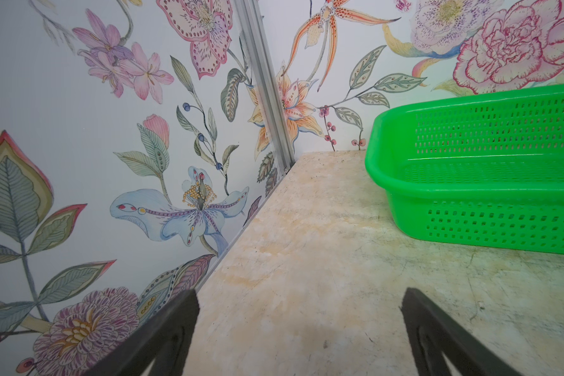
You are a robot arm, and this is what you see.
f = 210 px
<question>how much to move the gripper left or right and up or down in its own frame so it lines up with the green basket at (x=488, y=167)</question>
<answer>right: 30.3 cm and down: 4.7 cm</answer>
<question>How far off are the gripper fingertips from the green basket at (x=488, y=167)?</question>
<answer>about 39.8 cm</answer>
